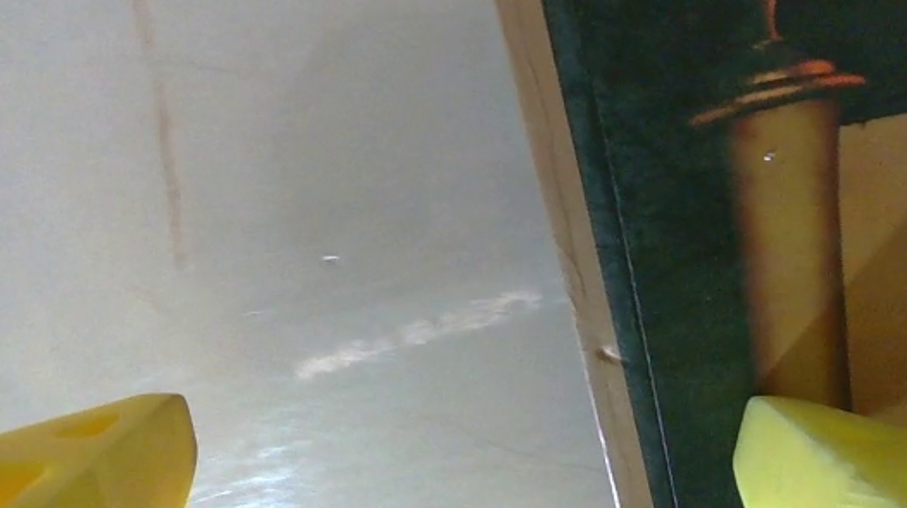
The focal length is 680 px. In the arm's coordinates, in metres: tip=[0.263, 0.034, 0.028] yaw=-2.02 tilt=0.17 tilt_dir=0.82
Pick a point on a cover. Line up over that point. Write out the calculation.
Cover: pixel (771, 104)
Spot straight below the gripper: (483, 352)
Error right in the image ≈ 0.035 m
Error up in the image ≈ 0.046 m
Image right, in the arm's axes = (cos(yaw), sin(yaw)) = (cos(-2.02), sin(-2.02)) = (-0.434, -0.901)
Image up, in the arm's axes = (-sin(yaw), cos(yaw)) = (0.901, -0.434)
Move = error right · image right + error up · image up = 0.035 · (-0.434, -0.901) + 0.046 · (0.901, -0.434) = (0.026, -0.051) m
Goal = tip + move = (0.263, 0.034) + (0.026, -0.051) = (0.289, -0.017) m
Length of the move = √(0.026² + (-0.051)²) = 0.057 m
Lined up before moving (within 0.02 m)? 0.057 ≥ 0.02, so no
